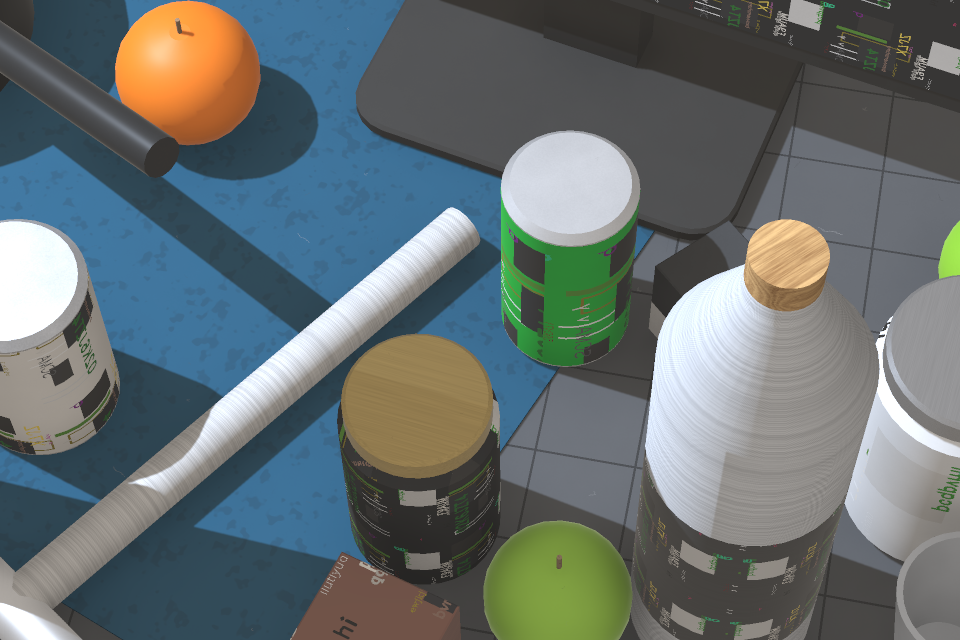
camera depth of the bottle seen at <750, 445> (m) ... 0.865
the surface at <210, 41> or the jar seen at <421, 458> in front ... jar seen at <421, 458>
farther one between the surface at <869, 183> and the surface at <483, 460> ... surface at <869, 183>
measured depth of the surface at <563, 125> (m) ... 1.220
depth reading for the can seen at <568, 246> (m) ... 1.053
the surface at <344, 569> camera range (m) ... 1.015
